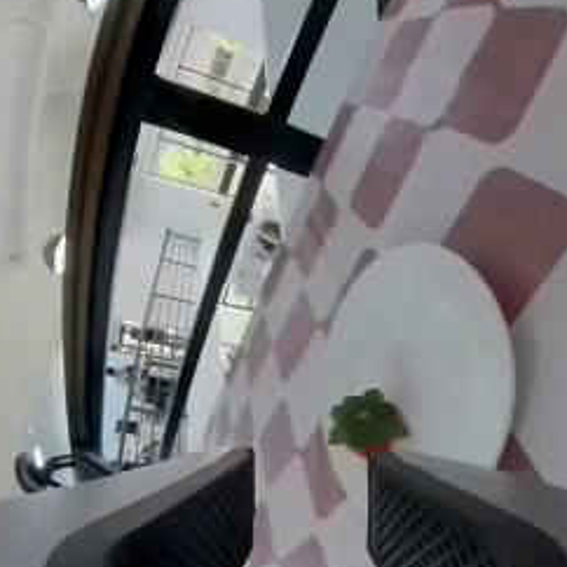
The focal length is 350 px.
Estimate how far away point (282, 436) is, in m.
0.318
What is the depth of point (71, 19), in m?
3.292
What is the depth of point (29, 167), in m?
3.982
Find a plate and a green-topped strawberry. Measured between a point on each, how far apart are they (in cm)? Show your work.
Plate: at (439, 345), depth ≈ 17.4 cm
Green-topped strawberry: at (369, 420), depth ≈ 16.7 cm
Difference across the image ≈ 5.2 cm
Depth difference = 17.4 - 16.7 = 0.7 cm
Distance = √(difference across the image² + depth difference²) = √(5.2² + 0.7²) = 5.2 cm
